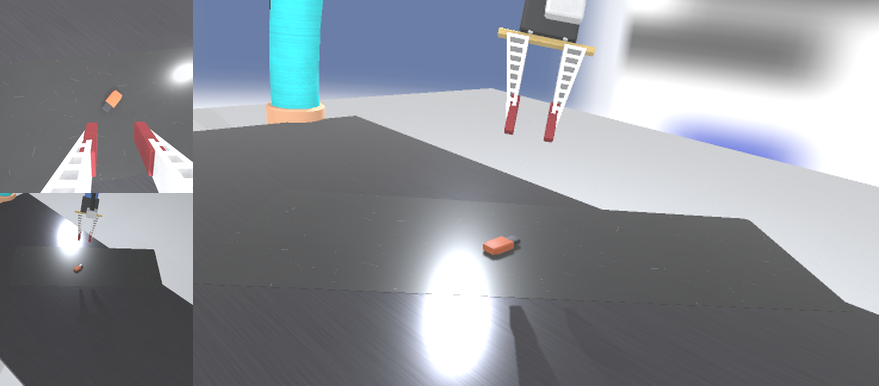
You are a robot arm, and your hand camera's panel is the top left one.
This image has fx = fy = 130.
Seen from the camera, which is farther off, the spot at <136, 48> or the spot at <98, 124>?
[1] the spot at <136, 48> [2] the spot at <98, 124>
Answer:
[1]
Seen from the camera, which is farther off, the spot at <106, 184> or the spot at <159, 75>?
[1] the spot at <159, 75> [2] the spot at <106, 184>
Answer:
[1]
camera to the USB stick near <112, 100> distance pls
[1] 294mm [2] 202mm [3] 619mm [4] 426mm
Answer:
[2]
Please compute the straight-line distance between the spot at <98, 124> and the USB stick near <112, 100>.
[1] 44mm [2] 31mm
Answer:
[1]
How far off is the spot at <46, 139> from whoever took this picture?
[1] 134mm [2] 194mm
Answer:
[2]
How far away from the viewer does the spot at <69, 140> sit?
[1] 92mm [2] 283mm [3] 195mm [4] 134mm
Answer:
[3]
